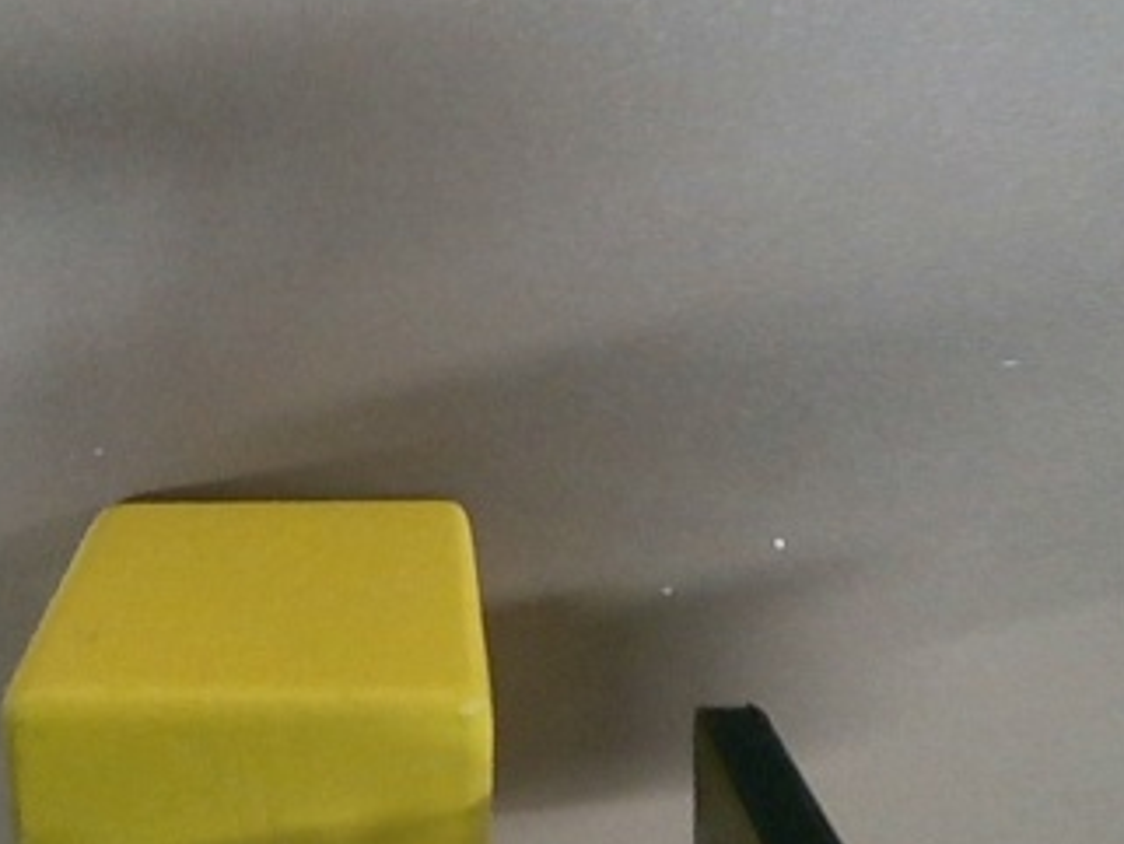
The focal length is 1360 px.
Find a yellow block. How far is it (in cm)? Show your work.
Position in the image: (250, 726)
Endpoints: (15, 789), (488, 789)
Span in pixels = 488 − 15 = 473 px
True span ≈ 4.9 cm
Distance from the camera = focal length × true span ÷ span in pixels = 1360 × 4.9 ÷ 473 = 14.1 cm
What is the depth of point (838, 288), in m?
0.176
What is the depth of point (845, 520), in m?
0.184
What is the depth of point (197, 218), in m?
0.176
